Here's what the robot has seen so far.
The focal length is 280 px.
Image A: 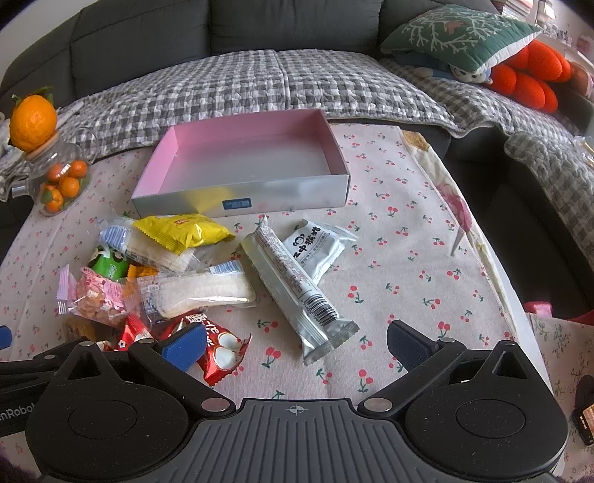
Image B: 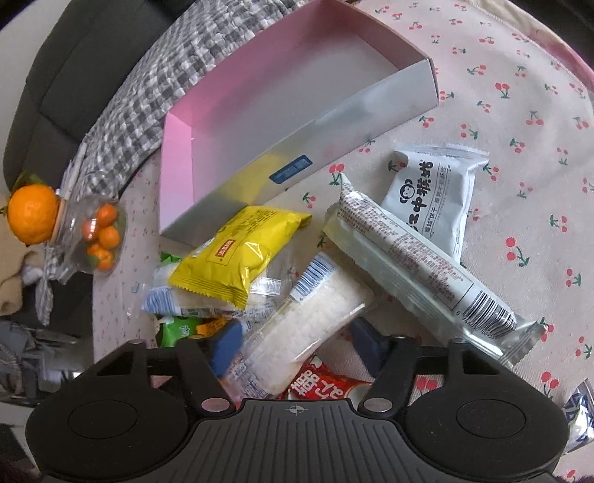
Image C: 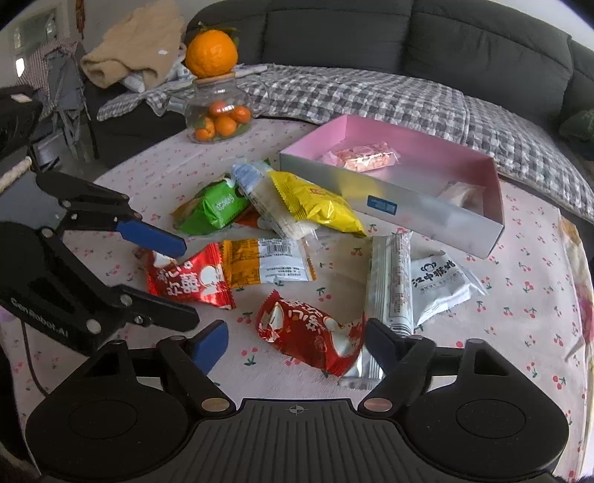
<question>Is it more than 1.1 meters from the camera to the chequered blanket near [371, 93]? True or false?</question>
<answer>false</answer>
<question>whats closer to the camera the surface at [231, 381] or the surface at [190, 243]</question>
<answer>the surface at [231, 381]</answer>
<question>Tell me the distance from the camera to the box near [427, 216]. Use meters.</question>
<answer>0.246 meters</answer>
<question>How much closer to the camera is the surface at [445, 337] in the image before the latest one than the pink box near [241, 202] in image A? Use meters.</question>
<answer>0.185 meters</answer>
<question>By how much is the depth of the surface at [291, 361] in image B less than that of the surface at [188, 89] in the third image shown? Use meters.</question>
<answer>0.492 meters</answer>
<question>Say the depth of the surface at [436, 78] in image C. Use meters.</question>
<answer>0.652 meters</answer>
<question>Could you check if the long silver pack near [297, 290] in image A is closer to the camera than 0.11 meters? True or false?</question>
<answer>false</answer>
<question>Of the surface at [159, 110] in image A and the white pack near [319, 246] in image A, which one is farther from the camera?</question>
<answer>the surface at [159, 110] in image A</answer>
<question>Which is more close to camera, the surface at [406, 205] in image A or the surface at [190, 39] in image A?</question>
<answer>the surface at [406, 205] in image A</answer>
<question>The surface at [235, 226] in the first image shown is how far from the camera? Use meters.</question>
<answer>0.301 meters</answer>
